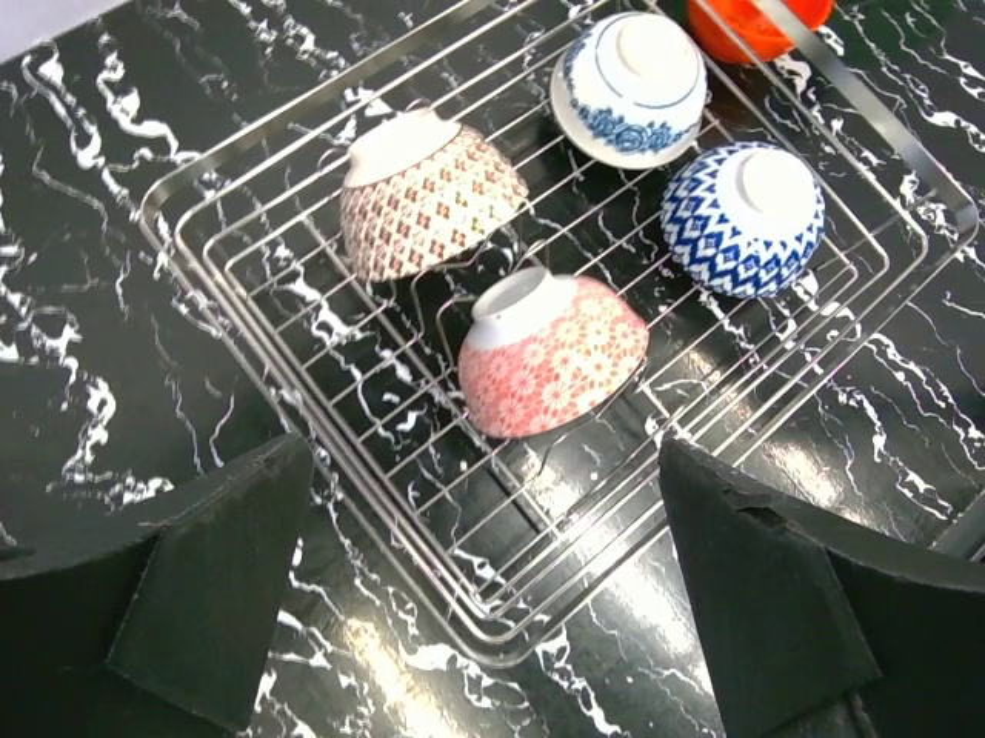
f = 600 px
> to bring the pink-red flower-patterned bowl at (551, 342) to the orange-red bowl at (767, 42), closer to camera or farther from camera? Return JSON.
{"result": "farther"}
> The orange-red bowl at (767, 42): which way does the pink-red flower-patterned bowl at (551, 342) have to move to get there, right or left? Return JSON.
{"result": "right"}
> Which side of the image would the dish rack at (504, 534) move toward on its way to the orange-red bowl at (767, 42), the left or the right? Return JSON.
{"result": "right"}
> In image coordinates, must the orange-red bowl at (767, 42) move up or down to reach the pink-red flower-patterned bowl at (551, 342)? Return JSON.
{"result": "down"}
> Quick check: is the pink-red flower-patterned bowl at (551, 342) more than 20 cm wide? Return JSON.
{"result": false}
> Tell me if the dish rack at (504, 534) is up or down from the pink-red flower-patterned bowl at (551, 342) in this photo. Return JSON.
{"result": "down"}
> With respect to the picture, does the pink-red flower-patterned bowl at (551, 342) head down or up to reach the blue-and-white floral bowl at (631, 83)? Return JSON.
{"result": "up"}
